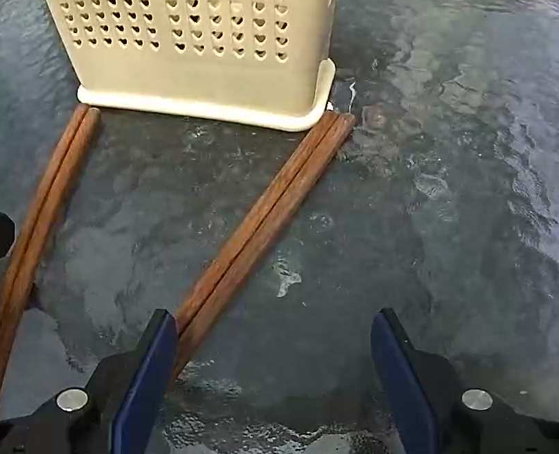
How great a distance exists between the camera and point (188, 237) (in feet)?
0.517

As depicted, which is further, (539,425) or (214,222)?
(214,222)

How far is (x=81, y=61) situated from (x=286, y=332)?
0.160 meters

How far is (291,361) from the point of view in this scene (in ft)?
0.428

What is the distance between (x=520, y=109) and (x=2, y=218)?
0.848 feet

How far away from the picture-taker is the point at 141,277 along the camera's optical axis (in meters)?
0.148

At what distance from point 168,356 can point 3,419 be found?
0.074m

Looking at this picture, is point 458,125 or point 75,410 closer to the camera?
point 75,410

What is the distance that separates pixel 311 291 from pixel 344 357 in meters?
0.026

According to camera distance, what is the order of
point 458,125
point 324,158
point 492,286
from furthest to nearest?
point 458,125 > point 324,158 > point 492,286

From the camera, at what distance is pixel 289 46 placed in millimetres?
153

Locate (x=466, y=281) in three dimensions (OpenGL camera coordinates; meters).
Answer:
(0.069, -0.021, -0.145)

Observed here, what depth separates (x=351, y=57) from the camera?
228 mm

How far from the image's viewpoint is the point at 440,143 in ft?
0.611

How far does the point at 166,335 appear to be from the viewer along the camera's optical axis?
0.110 metres

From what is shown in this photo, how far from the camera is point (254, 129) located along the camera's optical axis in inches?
7.49

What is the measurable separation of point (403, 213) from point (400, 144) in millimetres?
40

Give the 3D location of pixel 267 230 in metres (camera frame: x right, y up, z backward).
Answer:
(-0.004, -0.001, -0.152)

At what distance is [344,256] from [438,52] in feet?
0.534

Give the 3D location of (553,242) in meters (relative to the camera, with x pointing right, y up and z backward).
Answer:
(0.117, -0.008, -0.153)

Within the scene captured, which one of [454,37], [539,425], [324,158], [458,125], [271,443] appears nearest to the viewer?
[539,425]

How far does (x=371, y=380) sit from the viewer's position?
126 mm

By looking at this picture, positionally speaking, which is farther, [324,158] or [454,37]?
[454,37]
